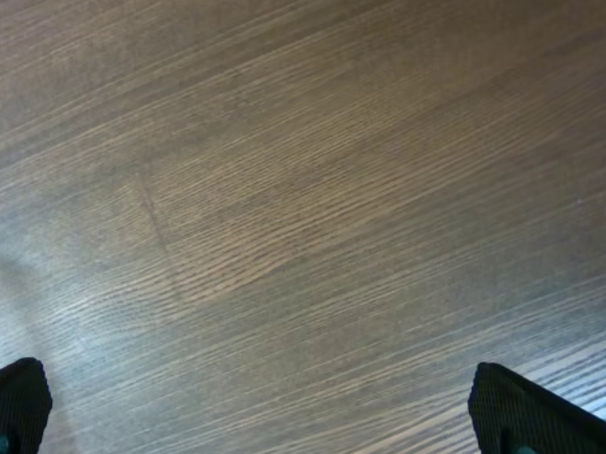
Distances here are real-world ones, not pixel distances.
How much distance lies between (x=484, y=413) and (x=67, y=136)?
0.308 metres

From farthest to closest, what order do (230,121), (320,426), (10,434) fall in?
(230,121) → (320,426) → (10,434)

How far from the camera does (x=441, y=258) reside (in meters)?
0.284

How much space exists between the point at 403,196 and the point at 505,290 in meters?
0.084

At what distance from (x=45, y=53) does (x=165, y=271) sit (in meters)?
0.191

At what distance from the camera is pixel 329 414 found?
0.890 ft

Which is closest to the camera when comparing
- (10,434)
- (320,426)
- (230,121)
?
(10,434)

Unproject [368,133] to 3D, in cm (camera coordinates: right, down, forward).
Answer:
(4.3, -6.2, 29.6)

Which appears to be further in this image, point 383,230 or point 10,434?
point 383,230

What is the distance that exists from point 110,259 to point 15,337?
0.276ft

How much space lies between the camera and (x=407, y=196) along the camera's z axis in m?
0.290

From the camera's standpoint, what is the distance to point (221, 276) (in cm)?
28.3

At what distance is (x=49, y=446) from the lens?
268 millimetres

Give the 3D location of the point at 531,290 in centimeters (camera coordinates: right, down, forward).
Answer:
(14.0, 3.9, 28.2)

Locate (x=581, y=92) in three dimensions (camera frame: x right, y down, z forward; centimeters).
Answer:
(18.0, -8.8, 29.9)

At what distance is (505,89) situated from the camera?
0.300 m

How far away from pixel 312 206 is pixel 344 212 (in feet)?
0.070

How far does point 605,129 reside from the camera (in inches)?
11.62

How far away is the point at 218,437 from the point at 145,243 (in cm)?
13.3

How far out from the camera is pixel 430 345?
27.7 cm

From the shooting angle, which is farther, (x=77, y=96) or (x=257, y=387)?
(x=77, y=96)

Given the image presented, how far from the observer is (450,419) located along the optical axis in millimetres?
271

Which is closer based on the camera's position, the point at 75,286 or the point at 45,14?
the point at 75,286
